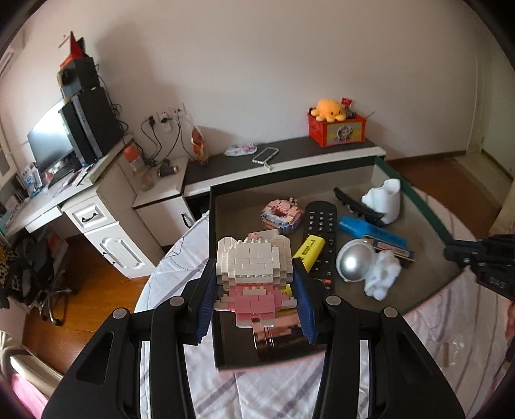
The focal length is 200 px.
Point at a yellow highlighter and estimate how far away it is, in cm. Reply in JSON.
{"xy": [310, 250], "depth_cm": 20.4}
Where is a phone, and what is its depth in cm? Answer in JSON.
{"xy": [266, 154], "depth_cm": 106.9}
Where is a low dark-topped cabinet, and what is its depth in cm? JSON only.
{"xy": [290, 155], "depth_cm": 103.5}
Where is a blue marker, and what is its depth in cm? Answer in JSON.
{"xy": [370, 229], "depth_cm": 22.2}
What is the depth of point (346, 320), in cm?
6.2
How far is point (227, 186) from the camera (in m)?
0.280
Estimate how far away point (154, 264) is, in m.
1.009
